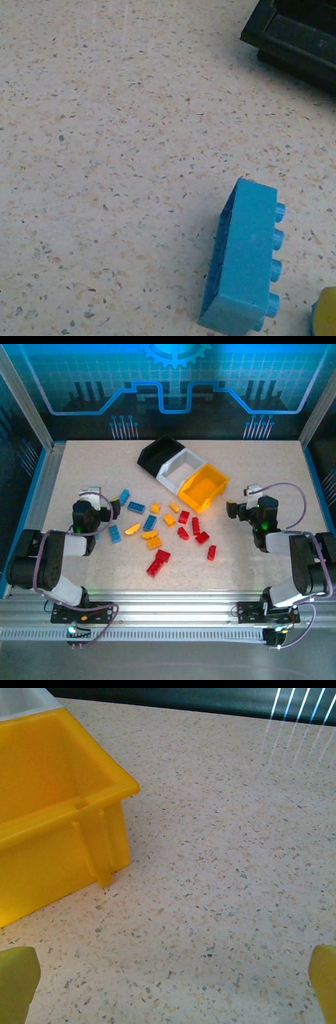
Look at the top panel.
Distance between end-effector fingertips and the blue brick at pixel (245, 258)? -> 0.081 m
